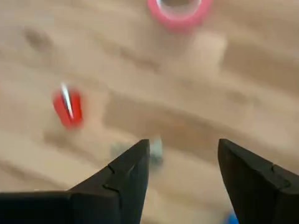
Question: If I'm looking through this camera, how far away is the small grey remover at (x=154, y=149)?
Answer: 23.0 centimetres

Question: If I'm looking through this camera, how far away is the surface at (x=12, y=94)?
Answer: 26.0 centimetres

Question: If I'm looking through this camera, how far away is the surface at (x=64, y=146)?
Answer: 25.3 centimetres

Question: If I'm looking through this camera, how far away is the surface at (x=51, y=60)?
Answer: 24.4 centimetres

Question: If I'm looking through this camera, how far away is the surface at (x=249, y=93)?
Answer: 20.2 centimetres

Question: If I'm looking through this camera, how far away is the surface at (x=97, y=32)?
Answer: 22.9 centimetres

